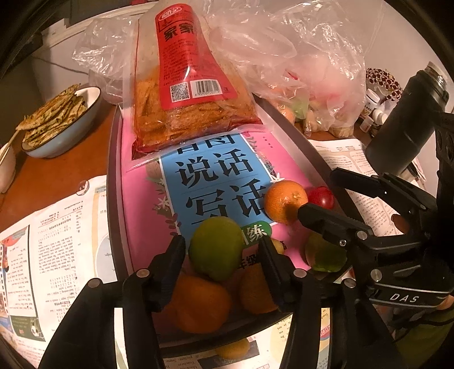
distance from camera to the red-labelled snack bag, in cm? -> About 16.8 centimeters.
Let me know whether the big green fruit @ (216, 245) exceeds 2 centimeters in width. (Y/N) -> Y.
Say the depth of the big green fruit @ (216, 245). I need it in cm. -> About 10.9 centimeters.
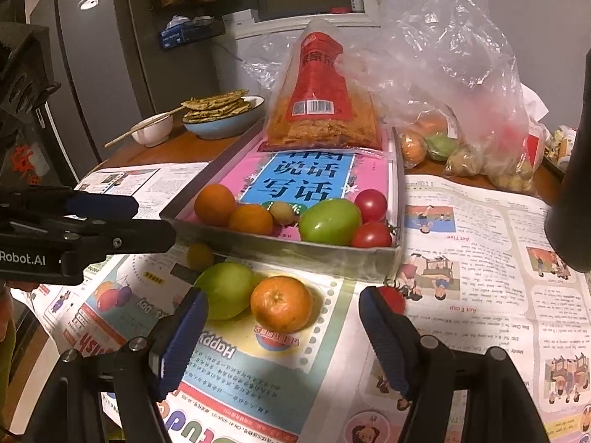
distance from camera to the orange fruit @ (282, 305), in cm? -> About 15.8 centimeters.
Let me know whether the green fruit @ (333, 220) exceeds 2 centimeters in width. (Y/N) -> Y.
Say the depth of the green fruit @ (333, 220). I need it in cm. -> About 18.8 centimeters.
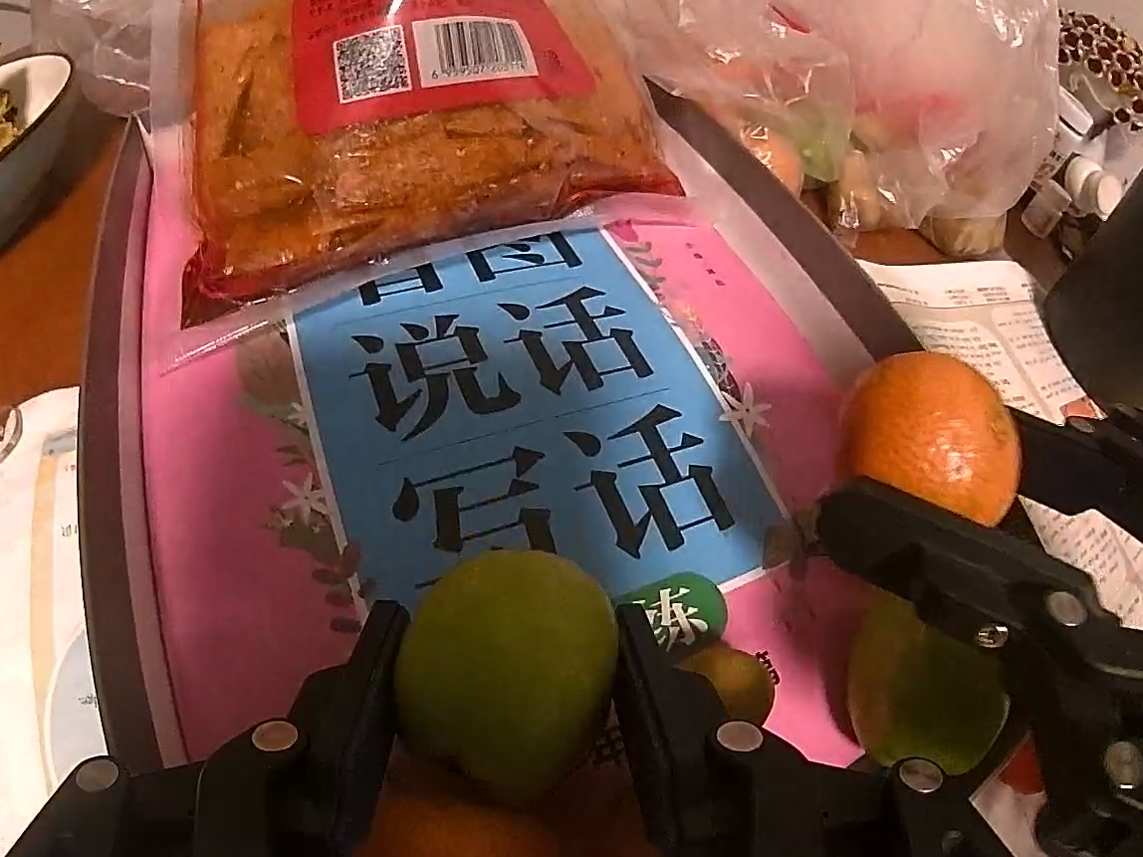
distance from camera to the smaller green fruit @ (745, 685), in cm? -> About 11.4 centimeters.
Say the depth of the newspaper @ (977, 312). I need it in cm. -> About 24.8 centimeters.
